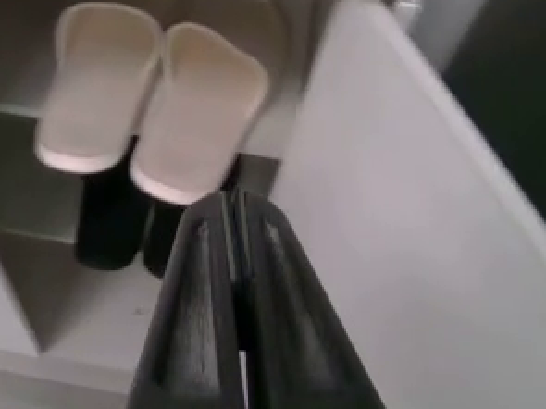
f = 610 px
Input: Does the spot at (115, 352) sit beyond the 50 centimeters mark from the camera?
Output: yes
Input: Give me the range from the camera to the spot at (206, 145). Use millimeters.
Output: 517 millimeters
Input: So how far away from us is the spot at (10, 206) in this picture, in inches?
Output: 29.7 inches
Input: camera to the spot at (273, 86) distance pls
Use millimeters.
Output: 570 millimeters
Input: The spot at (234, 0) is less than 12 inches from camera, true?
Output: no
